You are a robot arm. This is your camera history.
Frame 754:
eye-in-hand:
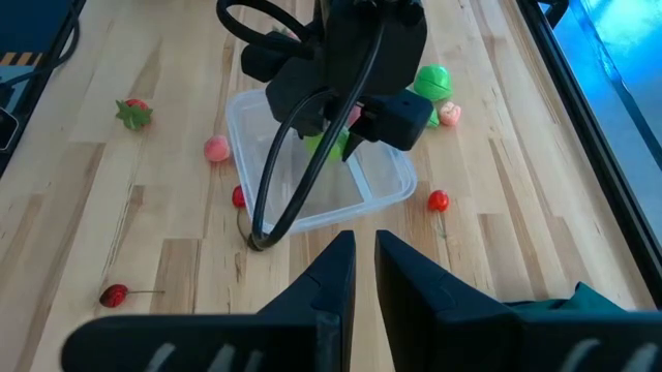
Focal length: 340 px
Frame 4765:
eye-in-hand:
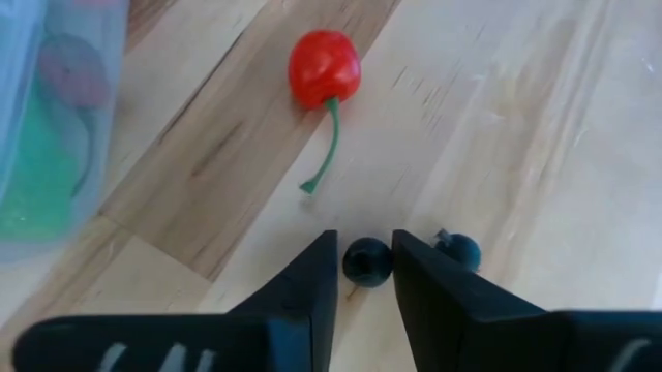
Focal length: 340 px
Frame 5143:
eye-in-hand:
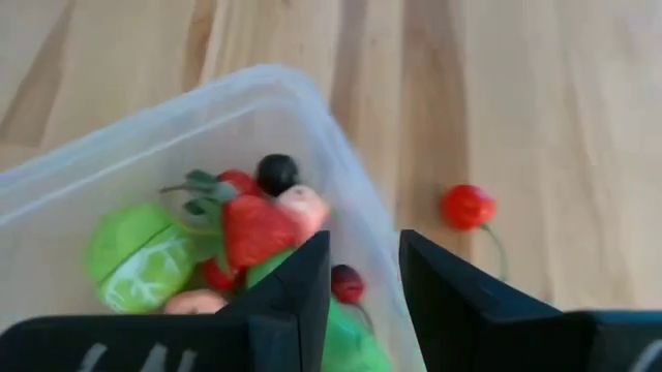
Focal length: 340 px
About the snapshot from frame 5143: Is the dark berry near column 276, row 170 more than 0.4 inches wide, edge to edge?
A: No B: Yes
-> B
